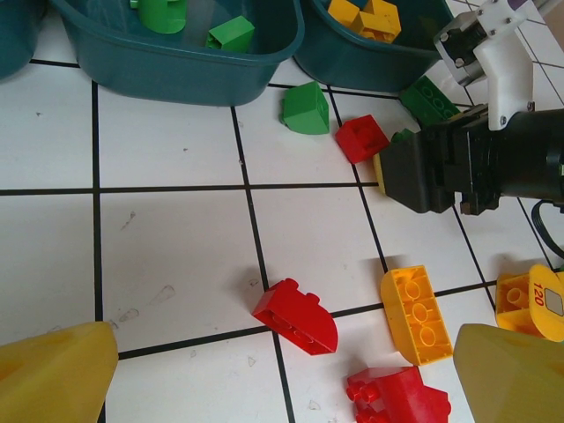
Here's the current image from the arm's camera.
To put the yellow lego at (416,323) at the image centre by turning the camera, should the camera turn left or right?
Right
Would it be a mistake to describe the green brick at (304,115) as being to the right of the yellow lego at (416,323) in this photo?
Yes
